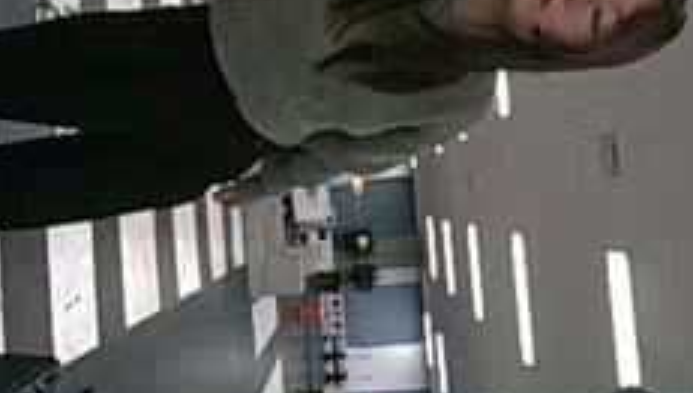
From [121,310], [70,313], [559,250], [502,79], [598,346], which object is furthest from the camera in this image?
[502,79]

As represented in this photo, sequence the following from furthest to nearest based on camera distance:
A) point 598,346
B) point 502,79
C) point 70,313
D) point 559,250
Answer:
point 502,79
point 559,250
point 598,346
point 70,313

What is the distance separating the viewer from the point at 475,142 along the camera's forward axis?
26.999 feet

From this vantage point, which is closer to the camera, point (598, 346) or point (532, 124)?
point (598, 346)

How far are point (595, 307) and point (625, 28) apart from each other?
405.2 centimetres

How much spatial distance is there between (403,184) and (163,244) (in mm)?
7171

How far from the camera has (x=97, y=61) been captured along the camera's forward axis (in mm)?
1209

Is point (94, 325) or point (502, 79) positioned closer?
point (94, 325)

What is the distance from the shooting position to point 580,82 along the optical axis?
175.73 inches

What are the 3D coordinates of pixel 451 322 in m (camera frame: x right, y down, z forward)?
(1.527, 1.854, 9.859)

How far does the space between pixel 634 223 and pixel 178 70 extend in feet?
10.916

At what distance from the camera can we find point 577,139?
464.7cm

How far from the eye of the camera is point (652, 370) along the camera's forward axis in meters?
3.792

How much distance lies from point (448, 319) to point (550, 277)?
14.756 feet

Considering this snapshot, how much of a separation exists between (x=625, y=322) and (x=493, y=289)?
12.001 feet

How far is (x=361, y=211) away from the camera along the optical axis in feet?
34.548

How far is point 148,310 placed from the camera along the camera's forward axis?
11.103 feet

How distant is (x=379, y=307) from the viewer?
414.73 inches

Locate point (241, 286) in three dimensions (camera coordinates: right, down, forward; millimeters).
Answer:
(-994, 843, 6115)

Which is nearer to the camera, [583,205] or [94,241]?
[94,241]

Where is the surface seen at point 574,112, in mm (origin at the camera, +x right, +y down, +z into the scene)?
(1581, -591, 4644)

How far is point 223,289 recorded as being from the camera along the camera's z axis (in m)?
5.277

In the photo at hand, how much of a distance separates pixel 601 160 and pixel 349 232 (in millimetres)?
6559
